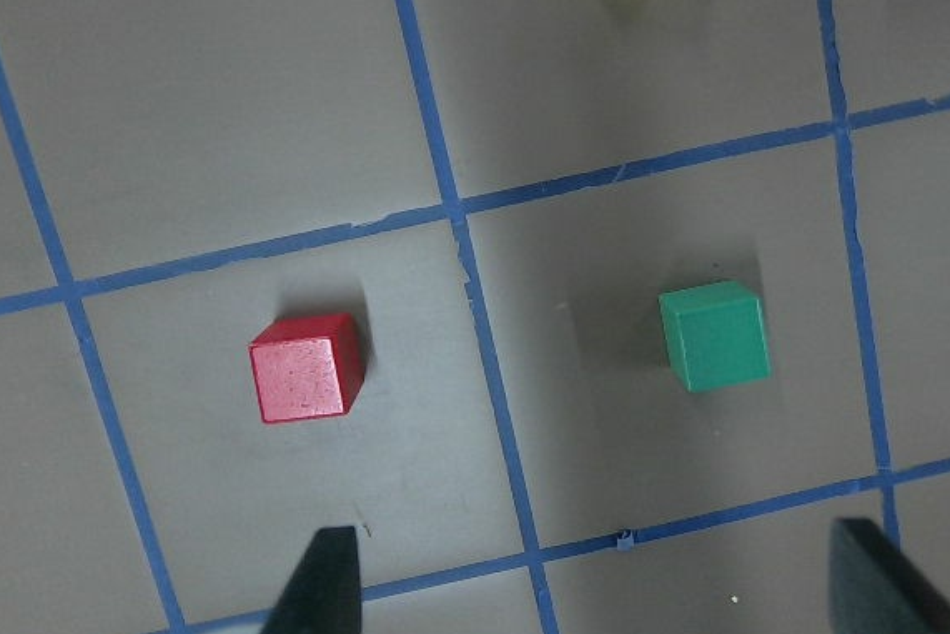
Q1. How far must I translate sideways so my jaws align with the red block at 308,363?
(A) 13.9 centimeters right (B) 13.9 centimeters left
A1. (B) 13.9 centimeters left

Q2. In this image, how far are the gripper's fingertips from the green block at 714,326?
(A) 46.2 centimeters (B) 30.1 centimeters
A2. (B) 30.1 centimeters

Q3. How far must you still advance to be level with the red block at 308,363?
(A) 18.0 centimeters (B) 27.4 centimeters
A3. (B) 27.4 centimeters

